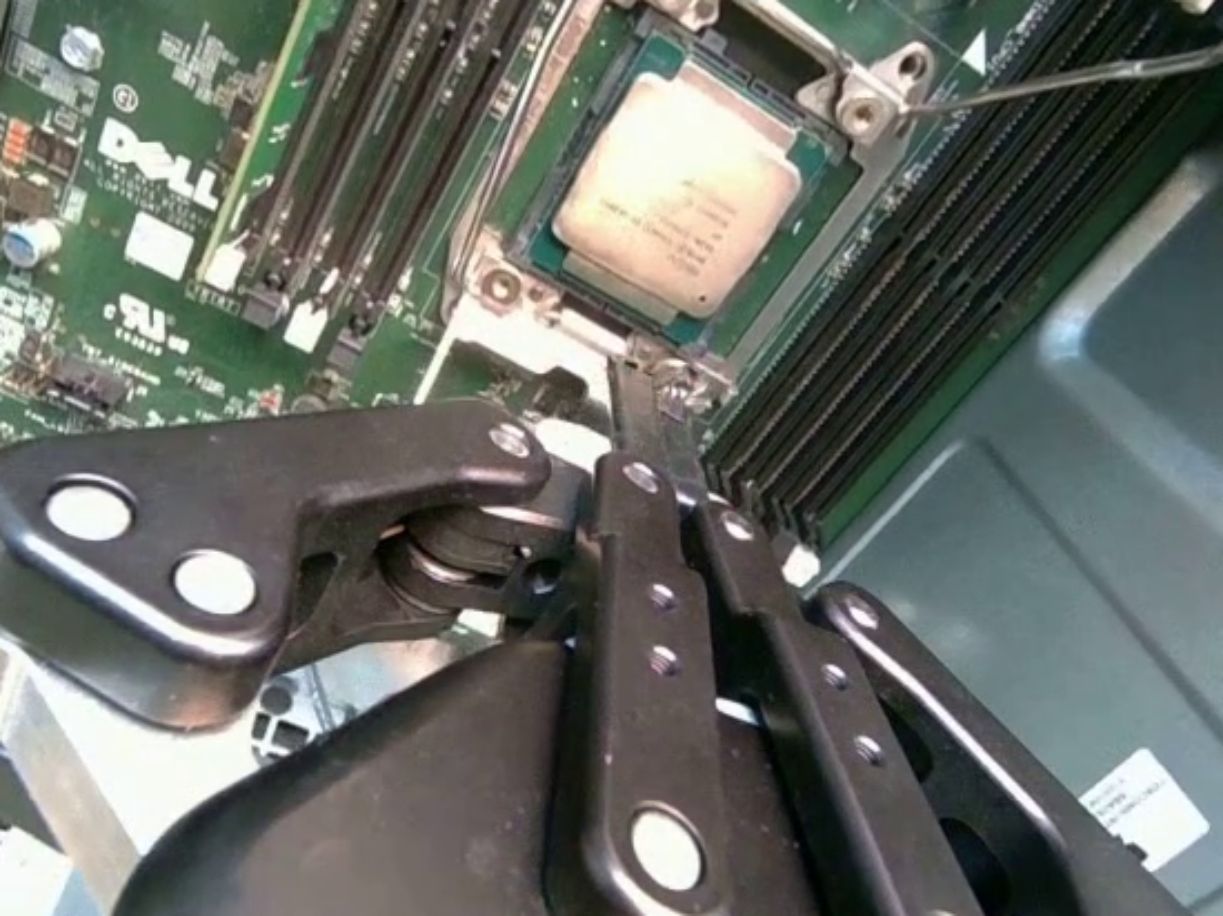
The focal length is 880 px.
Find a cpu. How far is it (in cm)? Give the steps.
Location: (694, 181)
Opposite edges: (596, 140), (768, 243)
Apparent size = √((768 − 596)² + (243 − 140)²) = 200 px
Physical size ≈ 4.3 cm
Depth = focal length × physical size / apparent size = 880 × 4.3 / 200 = 18.9 cm
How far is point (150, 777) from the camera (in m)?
0.065
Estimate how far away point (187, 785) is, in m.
0.065
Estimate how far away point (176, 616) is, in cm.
6.4
